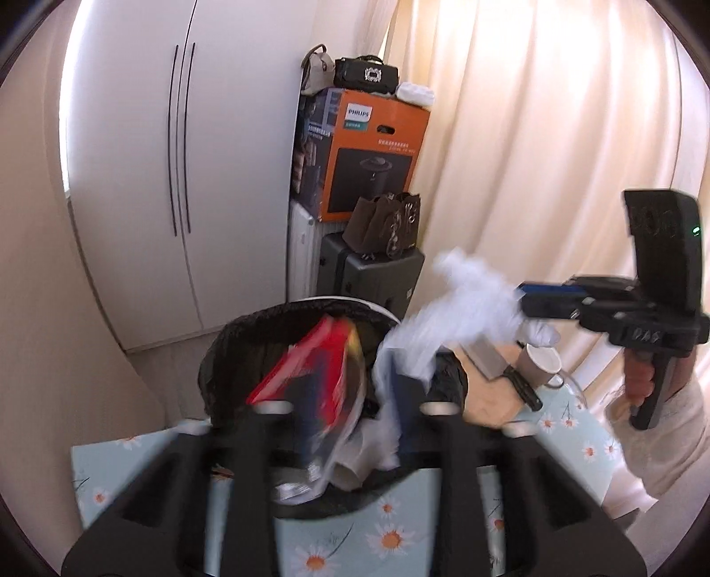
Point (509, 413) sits 42 centimeters from the camera.
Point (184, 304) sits 117 centimeters from the camera.
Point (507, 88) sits 64 centimeters from the camera.
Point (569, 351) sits 66 centimeters from the camera.
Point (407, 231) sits 104 centimeters from the camera.
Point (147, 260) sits 93 centimeters from the camera.
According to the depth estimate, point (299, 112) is 100 centimeters from the camera.
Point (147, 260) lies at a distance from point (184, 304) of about 31 centimeters.
